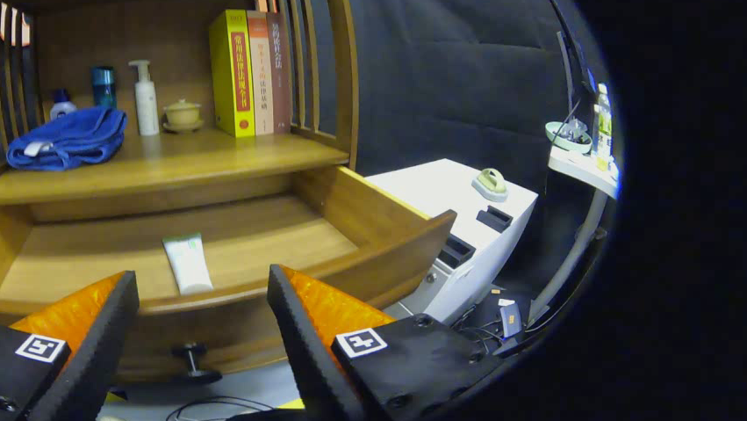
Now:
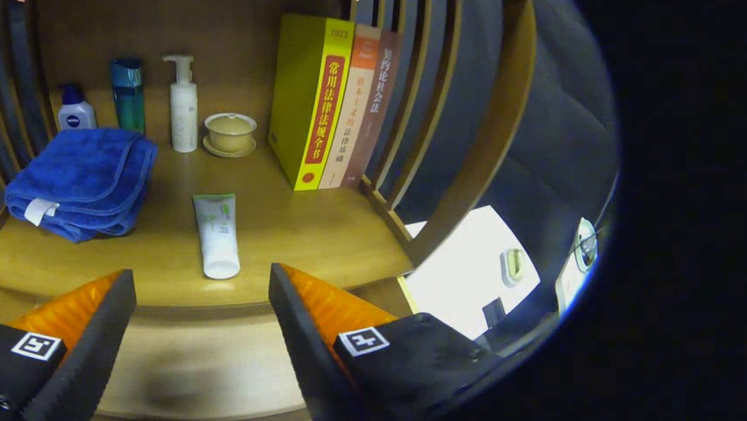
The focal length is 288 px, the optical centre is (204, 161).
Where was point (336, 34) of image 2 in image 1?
[234, 19]
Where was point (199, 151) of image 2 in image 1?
[162, 133]
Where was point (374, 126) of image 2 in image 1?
[283, 79]
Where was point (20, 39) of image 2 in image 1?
[26, 52]
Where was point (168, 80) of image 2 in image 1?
[133, 80]
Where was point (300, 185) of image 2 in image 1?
[240, 132]
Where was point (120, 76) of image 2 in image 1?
[98, 77]
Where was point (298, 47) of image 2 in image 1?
[217, 39]
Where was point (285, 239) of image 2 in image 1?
[229, 152]
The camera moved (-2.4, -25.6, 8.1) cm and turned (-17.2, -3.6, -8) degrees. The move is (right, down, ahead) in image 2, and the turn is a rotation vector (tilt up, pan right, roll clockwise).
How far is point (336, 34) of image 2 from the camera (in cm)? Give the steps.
Match in image 1: (234, 19)
Lens distortion: too large to triangulate
Estimated depth ≈ 29.4 cm
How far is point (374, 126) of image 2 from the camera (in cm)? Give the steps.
Match in image 1: (283, 79)
Lens distortion: too large to triangulate
Estimated depth ≈ 37.4 cm
